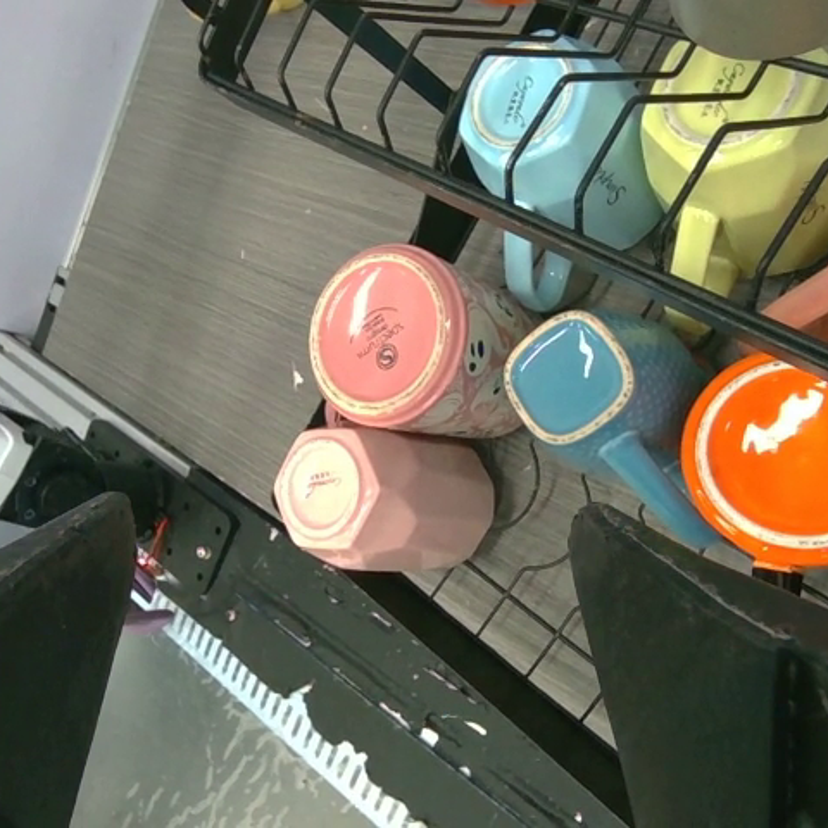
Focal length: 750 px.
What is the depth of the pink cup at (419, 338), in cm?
33.7
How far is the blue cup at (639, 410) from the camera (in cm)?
31.7
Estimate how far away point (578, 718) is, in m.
0.394
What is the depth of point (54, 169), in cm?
76.5
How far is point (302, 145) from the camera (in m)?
0.574
